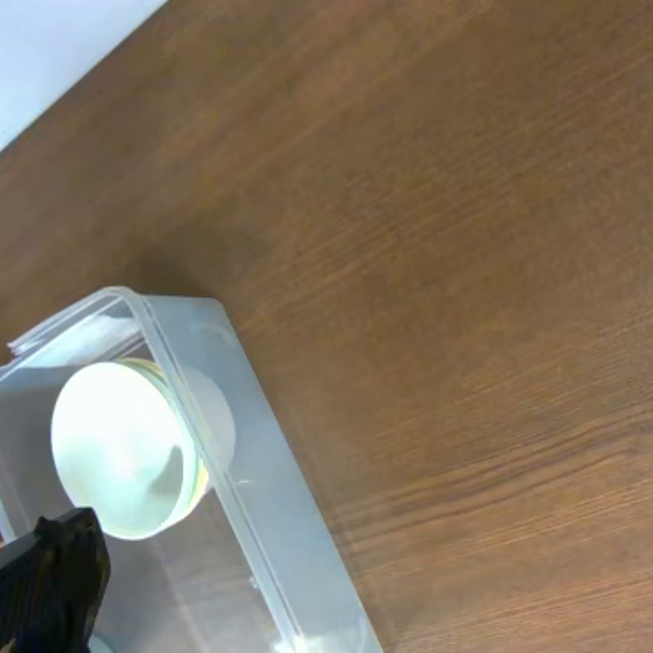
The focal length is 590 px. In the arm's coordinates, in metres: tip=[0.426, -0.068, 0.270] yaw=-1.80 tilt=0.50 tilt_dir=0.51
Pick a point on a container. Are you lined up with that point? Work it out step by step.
Container: pixel (234, 583)
Where the gripper would land: (549, 352)
Offset right in the picture ≈ -0.233 m
Offset up in the picture ≈ -0.192 m
Picture right, in the arm's axes = (cos(yaw), sin(yaw)) = (cos(-1.80), sin(-1.80)) = (-0.227, -0.974)
Picture up, in the arm's axes = (-sin(yaw), cos(yaw)) = (0.974, -0.227)
Move = offset right · picture right + offset up · picture up = -0.233 · (-0.227, -0.974) + (-0.192) · (0.974, -0.227) = (-0.134, 0.271) m
New position = tip + move = (0.426, -0.068) + (-0.134, 0.271) = (0.292, 0.203) m
Distance to move = √((-0.134)² + 0.271²) = 0.302 m
Lined up (within 0.02 m)? 0.302 ≥ 0.02, so no
